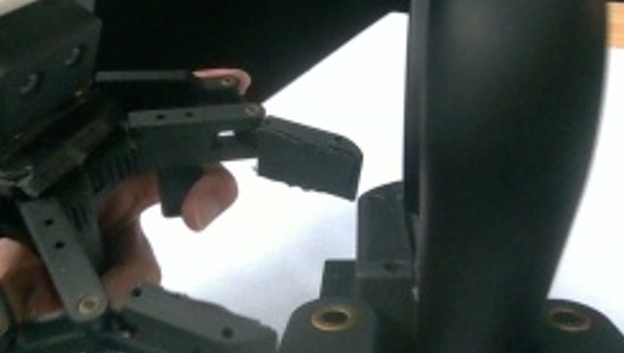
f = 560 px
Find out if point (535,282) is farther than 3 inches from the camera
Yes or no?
No

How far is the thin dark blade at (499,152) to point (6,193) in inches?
About 6.4 inches

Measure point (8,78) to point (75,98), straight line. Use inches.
About 1.5 inches

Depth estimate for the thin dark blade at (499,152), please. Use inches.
About 1.7 inches

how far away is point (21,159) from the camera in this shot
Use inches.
About 6.8 inches

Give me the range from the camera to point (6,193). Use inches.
About 6.7 inches

